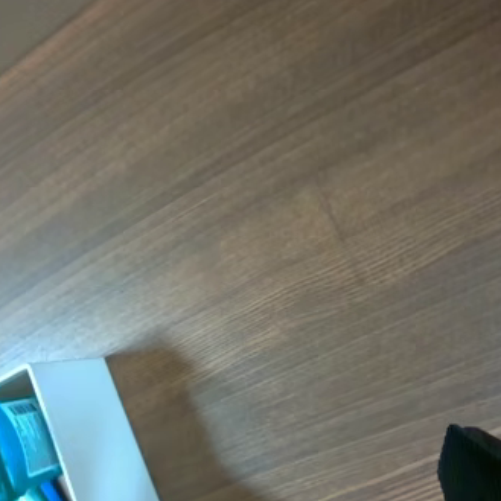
[INFO] TCP aim correction toward the blue bottle: left: 14 centimeters and down: 19 centimeters
[INFO] fingertips to the blue bottle along approach axis: 18 centimeters
